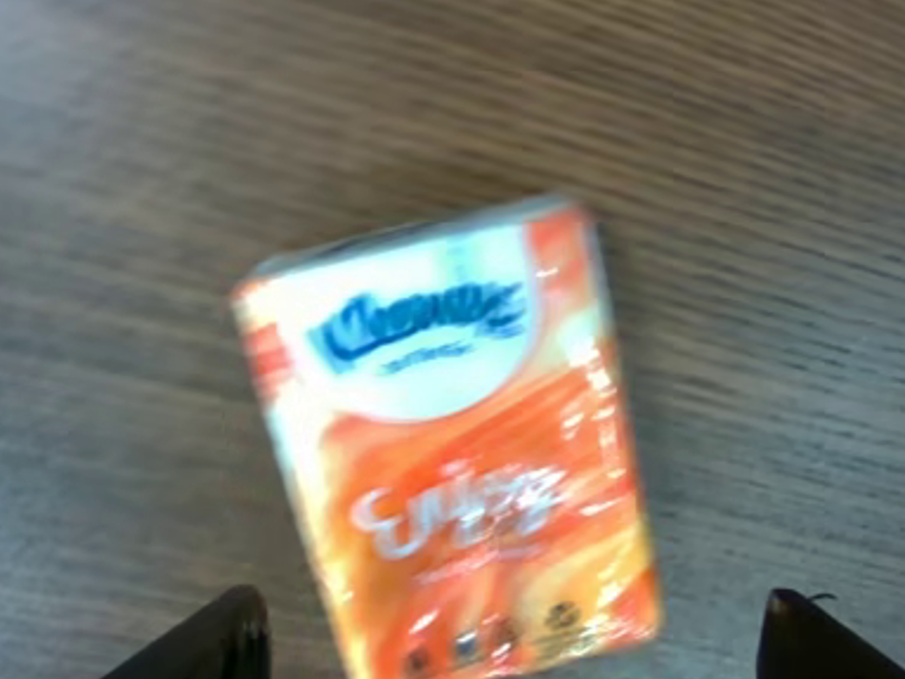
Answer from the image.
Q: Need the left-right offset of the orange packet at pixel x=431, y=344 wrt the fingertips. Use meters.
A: Should be 0.012 m left.
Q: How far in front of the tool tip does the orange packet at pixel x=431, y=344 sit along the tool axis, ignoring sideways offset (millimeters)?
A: Close to 30 mm.
